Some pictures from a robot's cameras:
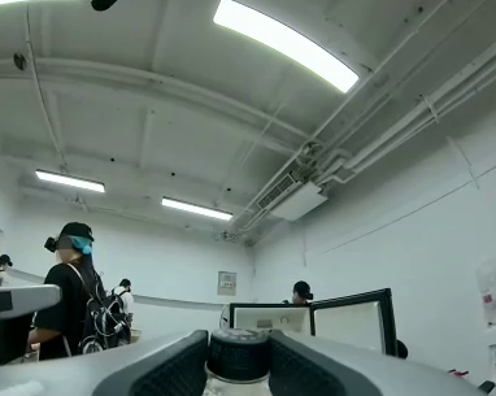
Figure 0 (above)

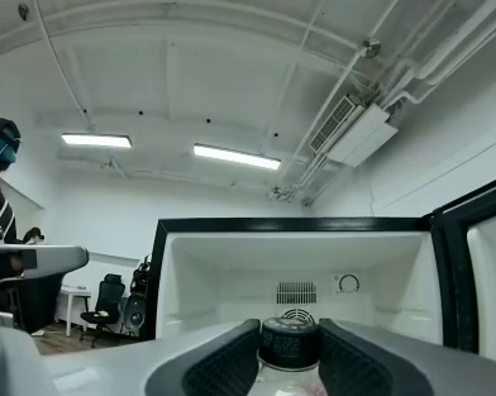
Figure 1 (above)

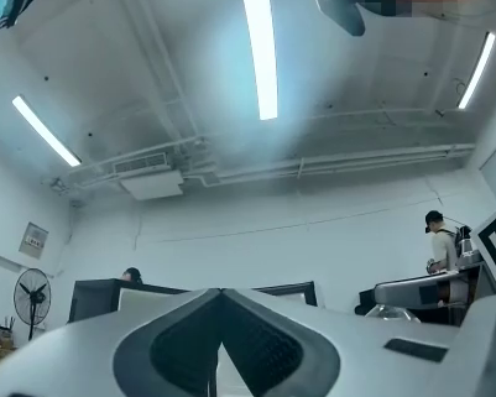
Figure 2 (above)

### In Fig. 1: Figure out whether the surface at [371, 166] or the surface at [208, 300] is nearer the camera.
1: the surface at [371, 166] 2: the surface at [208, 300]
2

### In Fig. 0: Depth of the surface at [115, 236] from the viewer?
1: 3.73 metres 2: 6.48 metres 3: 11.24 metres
1

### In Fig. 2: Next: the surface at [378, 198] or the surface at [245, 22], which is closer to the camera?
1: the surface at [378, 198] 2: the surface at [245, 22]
2

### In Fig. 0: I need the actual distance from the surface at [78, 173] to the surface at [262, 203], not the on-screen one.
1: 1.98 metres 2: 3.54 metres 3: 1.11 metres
2

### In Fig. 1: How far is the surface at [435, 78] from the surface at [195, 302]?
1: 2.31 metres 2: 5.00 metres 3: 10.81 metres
1

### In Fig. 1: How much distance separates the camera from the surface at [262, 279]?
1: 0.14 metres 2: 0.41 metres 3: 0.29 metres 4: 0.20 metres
2

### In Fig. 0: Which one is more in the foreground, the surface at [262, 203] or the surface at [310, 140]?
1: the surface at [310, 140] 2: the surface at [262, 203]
1

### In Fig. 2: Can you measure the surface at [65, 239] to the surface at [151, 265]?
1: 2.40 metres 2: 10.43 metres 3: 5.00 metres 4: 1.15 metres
1

